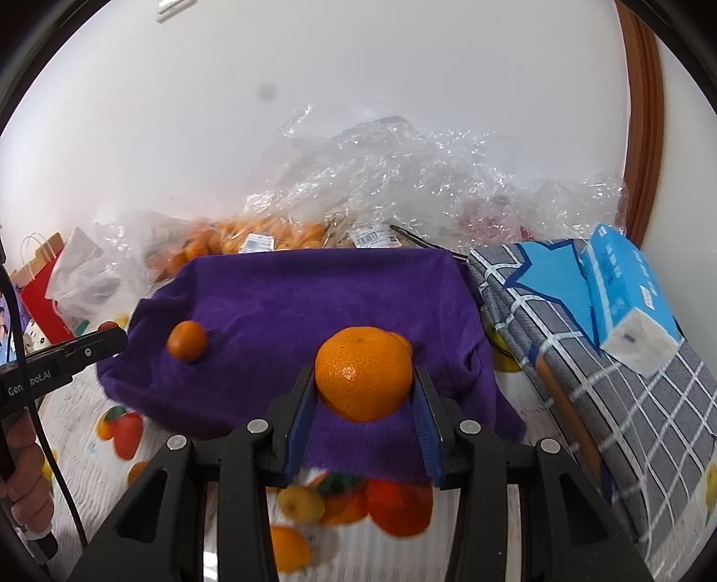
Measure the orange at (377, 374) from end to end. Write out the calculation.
Actual size ≈ 4.0 cm
Edges: (315, 374), (412, 374)
Size in the image = 412 - 315 = 97 px
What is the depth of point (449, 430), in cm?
7.6
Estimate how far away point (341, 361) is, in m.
0.11
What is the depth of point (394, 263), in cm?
29.4
